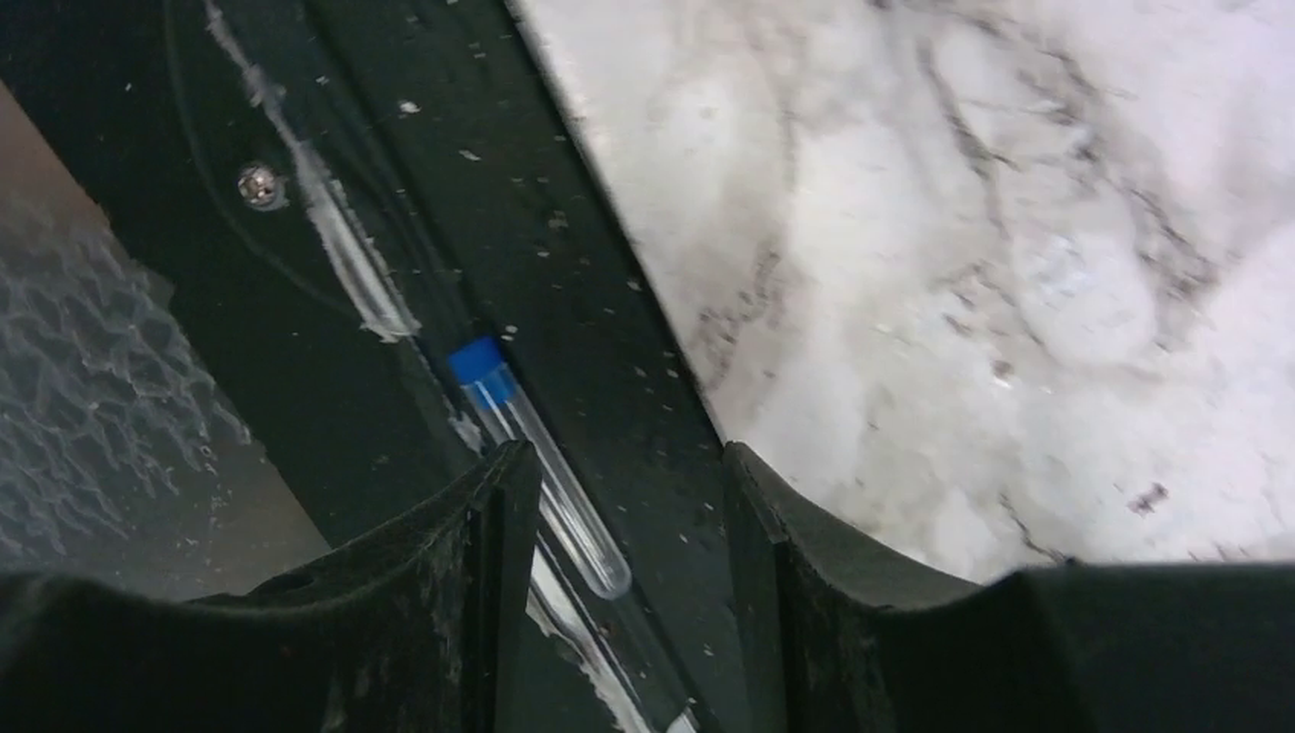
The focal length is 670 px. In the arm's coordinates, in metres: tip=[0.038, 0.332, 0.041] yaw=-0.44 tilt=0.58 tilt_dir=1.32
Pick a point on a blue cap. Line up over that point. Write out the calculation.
Blue cap: pixel (478, 367)
Spot straight below the gripper: (645, 409)
Gap right in the picture ~ -0.044 m
Gap up in the picture ~ 0.013 m
Picture right, in the arm's axes = (cos(yaw), sin(yaw)) = (cos(-0.44), sin(-0.44)) = (0.905, -0.426)
Picture up, in the arm's axes = (-sin(yaw), cos(yaw)) = (0.426, 0.905)
Move = gap right * picture right + gap up * picture up = -0.044 * (0.905, -0.426) + 0.013 * (0.426, 0.905) = (-0.034, 0.031) m
Goal = tip + move = (0.038, 0.332) + (-0.034, 0.031) = (0.004, 0.363) m
Distance to move = sqrt((-0.034)**2 + 0.031**2) = 0.046 m
Lined up to begin with (within 0.02 m)? 0.046 >= 0.02, so no
